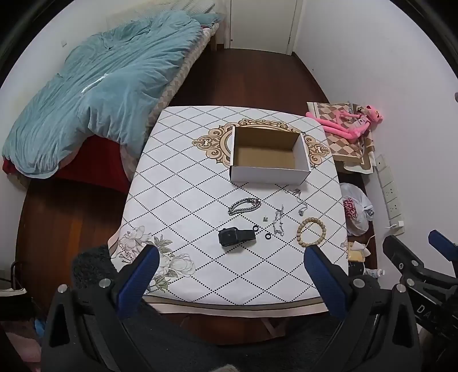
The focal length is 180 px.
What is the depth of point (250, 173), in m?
0.383
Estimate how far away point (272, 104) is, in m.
1.239
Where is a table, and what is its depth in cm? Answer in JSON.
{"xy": [186, 271], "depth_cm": 33.5}
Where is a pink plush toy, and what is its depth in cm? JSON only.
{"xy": [354, 134], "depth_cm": 70.4}
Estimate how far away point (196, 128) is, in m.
0.498
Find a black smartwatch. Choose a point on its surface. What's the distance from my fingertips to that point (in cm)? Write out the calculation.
Where the fingertips would meet: at (229, 240), depth ~ 13.1 cm
Black smartwatch: at (234, 236), depth ~ 32.4 cm
Ahead = object depth - fingertip depth = 32.4 - 13.1 = 19.3 cm
Right of the fingertips ~ 0.9 cm
Down from the fingertips ~ 4.3 cm
Distance = sqrt(ahead**2 + right**2 + down**2) = sqrt(19.3**2 + 0.9**2 + 4.3**2) = 19.8 cm
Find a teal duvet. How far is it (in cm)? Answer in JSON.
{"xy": [94, 94], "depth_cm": 33.9}
